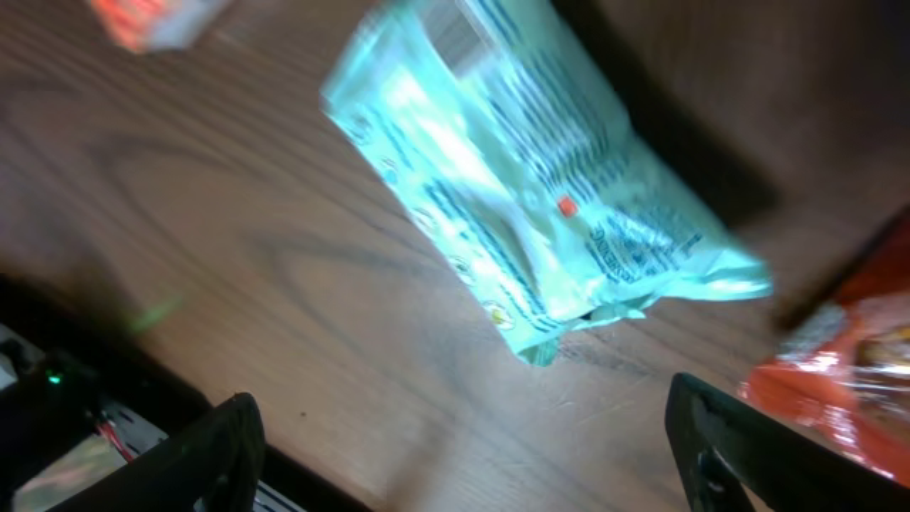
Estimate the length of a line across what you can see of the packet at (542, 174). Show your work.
True span ≈ 6.6 cm
Endpoints: (444, 255), (624, 108)
Span in the image = √((624 - 444)² + (255 - 108)²) = 232 px
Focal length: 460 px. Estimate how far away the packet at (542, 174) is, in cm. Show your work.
Distance from the camera = focal length · true span / span in the image = 460 · 6.6 / 232 = 13.1 cm
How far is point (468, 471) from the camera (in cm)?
23.8
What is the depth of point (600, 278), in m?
0.126
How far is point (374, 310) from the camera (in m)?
0.213
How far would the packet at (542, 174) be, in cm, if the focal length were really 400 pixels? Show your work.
Distance from the camera = focal length · true span / span in the image = 400 · 6.6 / 232 = 11.4 cm
